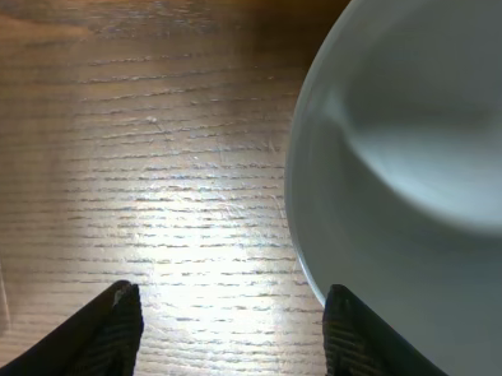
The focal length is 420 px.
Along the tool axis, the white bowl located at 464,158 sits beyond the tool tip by 4.8 cm.
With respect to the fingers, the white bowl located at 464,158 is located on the right.
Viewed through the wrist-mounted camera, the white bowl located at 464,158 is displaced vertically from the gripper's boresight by 1.9 cm up.
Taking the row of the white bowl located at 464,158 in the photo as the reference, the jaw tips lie below it.
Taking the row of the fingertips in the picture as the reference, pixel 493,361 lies below it.
